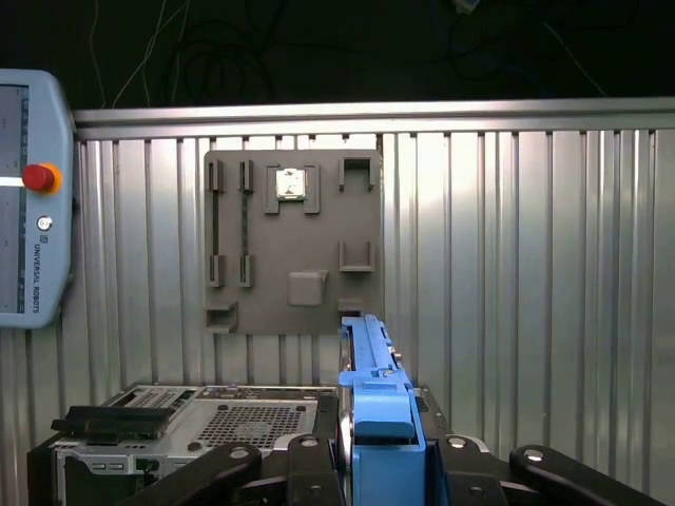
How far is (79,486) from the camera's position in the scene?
352mm

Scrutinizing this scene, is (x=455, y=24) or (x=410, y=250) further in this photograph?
(x=455, y=24)

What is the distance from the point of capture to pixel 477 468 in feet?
0.33

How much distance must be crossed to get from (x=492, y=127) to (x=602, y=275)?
222mm

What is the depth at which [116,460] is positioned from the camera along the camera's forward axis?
33.7 centimetres

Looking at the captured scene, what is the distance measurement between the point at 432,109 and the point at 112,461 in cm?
47.8

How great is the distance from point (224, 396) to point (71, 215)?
275 millimetres

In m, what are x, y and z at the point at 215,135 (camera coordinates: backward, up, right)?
(-0.499, 0.148, -0.146)

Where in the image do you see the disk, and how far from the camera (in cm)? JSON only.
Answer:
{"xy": [369, 422], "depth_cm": 11.5}

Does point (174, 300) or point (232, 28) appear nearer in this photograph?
point (174, 300)

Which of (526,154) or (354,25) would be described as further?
(354,25)

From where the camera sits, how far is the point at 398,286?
19.72 inches

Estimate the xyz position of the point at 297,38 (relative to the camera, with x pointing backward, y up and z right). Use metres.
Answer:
(-1.314, 0.699, -0.126)

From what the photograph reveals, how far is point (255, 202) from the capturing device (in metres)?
0.49

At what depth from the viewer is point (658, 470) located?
1.645 feet

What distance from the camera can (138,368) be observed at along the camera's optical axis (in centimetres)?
51.4

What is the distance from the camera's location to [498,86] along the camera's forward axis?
51.73 inches

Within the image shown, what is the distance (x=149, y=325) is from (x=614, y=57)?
1540mm
